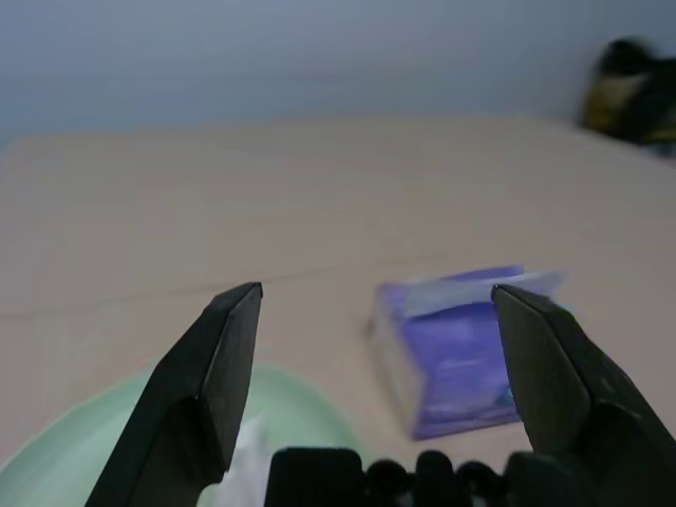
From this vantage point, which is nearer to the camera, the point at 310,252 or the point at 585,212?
the point at 310,252

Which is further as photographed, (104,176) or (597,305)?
(104,176)

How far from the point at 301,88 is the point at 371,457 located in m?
0.855

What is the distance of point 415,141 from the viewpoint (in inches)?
29.66

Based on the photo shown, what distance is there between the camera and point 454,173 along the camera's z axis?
623mm

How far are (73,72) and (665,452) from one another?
1040mm

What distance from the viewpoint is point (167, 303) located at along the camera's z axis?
0.356 metres

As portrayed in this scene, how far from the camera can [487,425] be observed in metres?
0.255

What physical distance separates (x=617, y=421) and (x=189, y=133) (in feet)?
2.678

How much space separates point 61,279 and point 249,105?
0.653m

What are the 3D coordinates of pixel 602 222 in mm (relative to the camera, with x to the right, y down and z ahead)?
(322, -39, 502)

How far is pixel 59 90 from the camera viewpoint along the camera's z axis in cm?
83.9

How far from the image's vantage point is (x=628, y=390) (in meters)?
0.073

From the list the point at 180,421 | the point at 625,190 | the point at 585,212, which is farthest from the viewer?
the point at 625,190

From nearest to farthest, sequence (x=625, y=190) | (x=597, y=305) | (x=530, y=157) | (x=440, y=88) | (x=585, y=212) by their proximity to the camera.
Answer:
(x=597, y=305)
(x=585, y=212)
(x=625, y=190)
(x=530, y=157)
(x=440, y=88)

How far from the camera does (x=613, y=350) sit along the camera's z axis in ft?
1.052

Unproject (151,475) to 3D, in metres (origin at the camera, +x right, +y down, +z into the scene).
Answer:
(-0.029, 0.034, 0.063)

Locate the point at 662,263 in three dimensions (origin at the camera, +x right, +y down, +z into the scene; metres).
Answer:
(0.338, 0.010, 0.428)

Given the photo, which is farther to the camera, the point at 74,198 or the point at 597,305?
the point at 74,198

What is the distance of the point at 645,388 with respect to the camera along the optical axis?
290 millimetres

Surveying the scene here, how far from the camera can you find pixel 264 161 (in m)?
0.654

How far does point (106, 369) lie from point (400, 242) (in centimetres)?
29.7

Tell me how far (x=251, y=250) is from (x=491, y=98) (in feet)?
2.850
